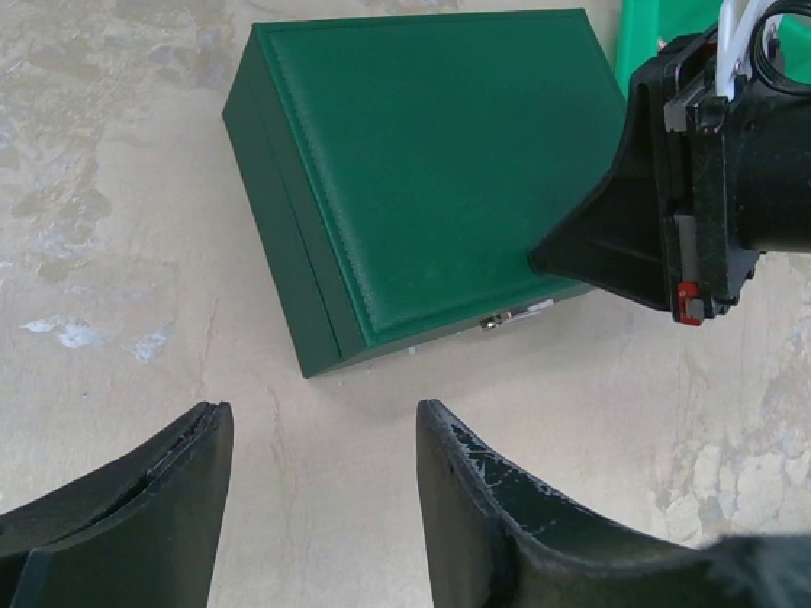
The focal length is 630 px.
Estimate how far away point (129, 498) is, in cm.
8.5
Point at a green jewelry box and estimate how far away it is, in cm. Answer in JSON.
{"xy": [424, 128], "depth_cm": 32.2}
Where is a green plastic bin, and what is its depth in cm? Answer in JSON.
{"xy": [672, 6], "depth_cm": 51.5}
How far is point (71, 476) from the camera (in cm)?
30.2
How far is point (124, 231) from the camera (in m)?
0.341
